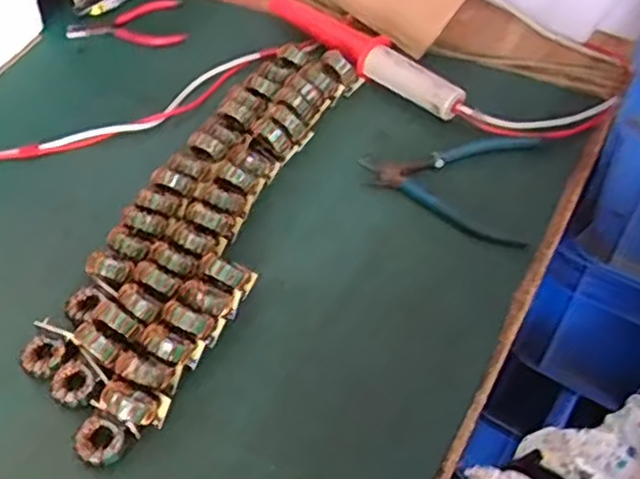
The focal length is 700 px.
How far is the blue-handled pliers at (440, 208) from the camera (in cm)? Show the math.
Edge pixels: (360, 161), (526, 246)
Physical size across the view ≈ 15.9 cm
Size in pixels = sqrt((526 - 360)^2 + (246 - 161)^2) = 186 px
Depth = focal length * physical size / size in pixels = 700 * 15.9 / 186 = 59.8 cm
